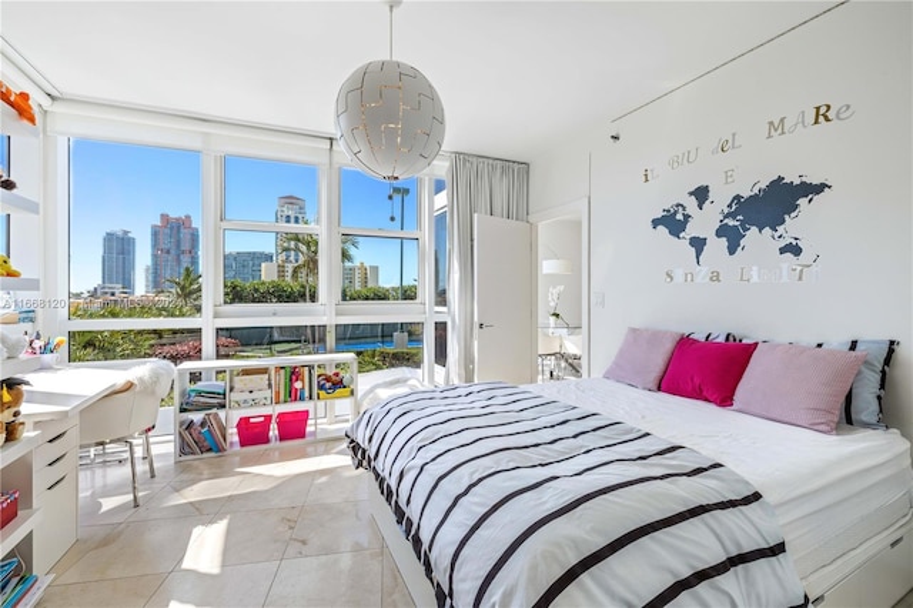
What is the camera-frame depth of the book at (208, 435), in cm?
314.0
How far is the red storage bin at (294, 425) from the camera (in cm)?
344.7
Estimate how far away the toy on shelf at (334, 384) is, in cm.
361.7
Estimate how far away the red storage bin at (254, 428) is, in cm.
333.9
